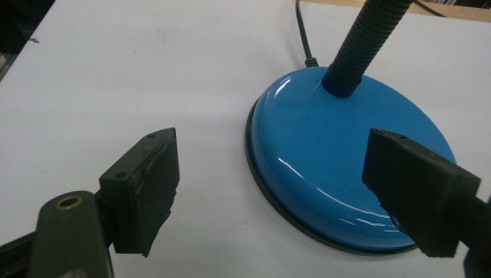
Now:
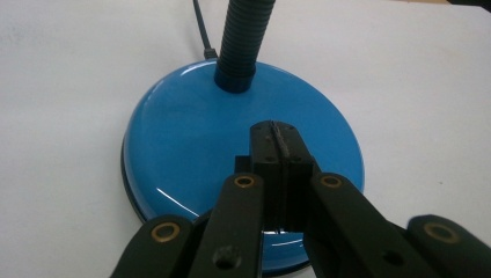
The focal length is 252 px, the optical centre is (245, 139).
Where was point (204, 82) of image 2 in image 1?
[314, 85]
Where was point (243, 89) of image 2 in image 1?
[348, 95]
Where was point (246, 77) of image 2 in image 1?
[353, 84]
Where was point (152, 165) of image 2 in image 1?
[278, 145]
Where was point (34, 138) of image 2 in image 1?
[180, 115]
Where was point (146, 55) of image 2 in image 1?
[255, 58]
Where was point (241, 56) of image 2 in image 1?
[355, 65]
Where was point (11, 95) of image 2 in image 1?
[162, 81]
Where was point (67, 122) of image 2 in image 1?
[201, 106]
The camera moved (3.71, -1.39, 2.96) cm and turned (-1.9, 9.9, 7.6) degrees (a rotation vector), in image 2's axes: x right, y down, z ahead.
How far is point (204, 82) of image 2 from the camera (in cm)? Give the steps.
Match in image 1: (314, 85)
Lens distortion: small
With the camera's turn undone = (314, 85) rotated by (1.9, -9.9, -7.6) degrees = (261, 72)
Shift in x = 261 - 204 = 57 px
Pixels from centre = 261 - 245 = 16 px
Depth = (focal length * move right - pixels from centre * move ahead) / shift = (252 * 3.71 - 16 * 2.96) / 57 = (934.92 - 47.36) / 57 = 887.56 / 57 = 15.6 cm
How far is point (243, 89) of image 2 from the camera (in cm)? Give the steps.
Match in image 1: (348, 95)
Lens distortion: small
With the camera's turn undone = (348, 95) rotated by (1.9, -9.9, -7.6) degrees = (294, 79)
Shift in x = 294 - 243 = 51 px
Pixels from centre = 294 - 245 = 49 px
Depth = (focal length * move right - pixels from centre * move ahead) / shift = (252 * 3.71 - 49 * 2.96) / 51 = (934.92 - 145.04) / 51 = 789.88 / 51 = 15.5 cm
